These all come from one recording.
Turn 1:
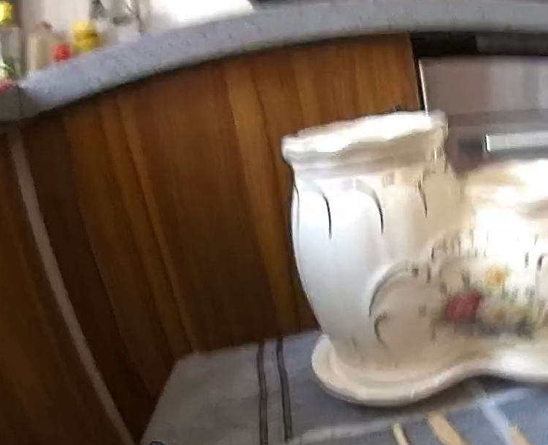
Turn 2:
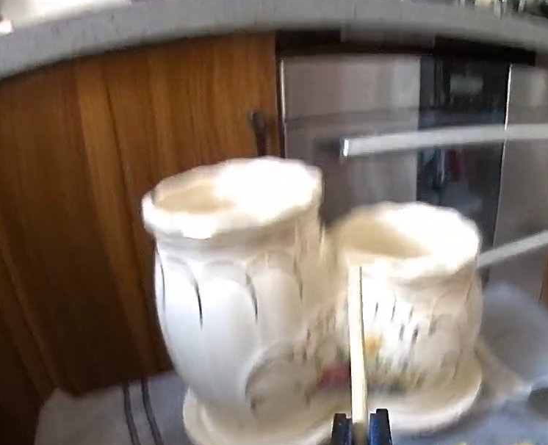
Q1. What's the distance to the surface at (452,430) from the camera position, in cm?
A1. It's about 24 cm away.

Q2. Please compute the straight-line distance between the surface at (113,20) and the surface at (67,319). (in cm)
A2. I get 32 cm.

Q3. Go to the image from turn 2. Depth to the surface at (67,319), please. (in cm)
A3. About 47 cm from the camera.

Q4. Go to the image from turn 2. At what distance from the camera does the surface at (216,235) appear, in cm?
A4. I'd say 18 cm.

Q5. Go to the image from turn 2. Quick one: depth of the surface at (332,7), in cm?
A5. Roughly 46 cm.

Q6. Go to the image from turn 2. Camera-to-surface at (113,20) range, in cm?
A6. Estimated at 38 cm.

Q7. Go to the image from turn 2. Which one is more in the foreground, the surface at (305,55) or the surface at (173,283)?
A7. It's the surface at (173,283).

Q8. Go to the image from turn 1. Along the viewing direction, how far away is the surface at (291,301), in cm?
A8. 55 cm or so.

